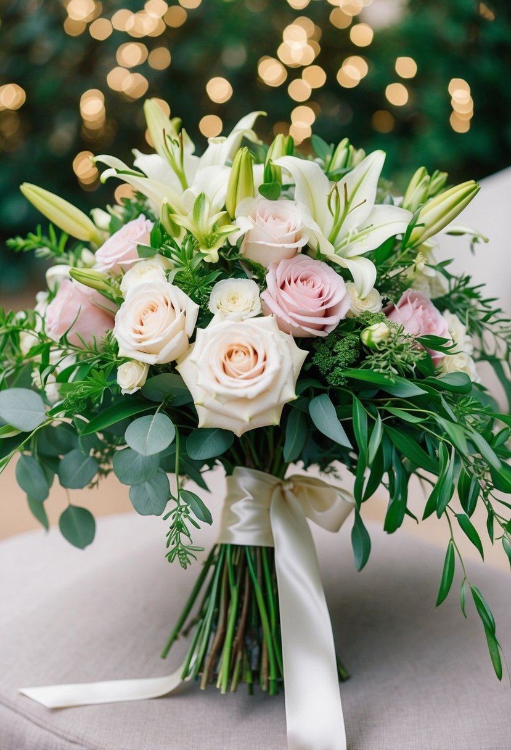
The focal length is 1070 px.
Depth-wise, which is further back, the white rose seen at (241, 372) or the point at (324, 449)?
Seen from the camera, of the white rose seen at (241, 372) and the point at (324, 449) the further one is the point at (324, 449).
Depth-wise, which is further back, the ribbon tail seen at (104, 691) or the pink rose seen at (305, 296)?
Seen from the camera, of the ribbon tail seen at (104, 691) and the pink rose seen at (305, 296) the further one is the ribbon tail.
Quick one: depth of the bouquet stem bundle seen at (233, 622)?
Seen from the camera, the bouquet stem bundle seen at (233, 622) lies at a depth of 93.4 cm.
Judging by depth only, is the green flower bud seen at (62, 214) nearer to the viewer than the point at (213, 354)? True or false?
false
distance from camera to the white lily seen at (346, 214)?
Measured from the camera, the white lily seen at (346, 214) is 86.3 cm away.
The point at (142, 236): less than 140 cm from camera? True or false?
true
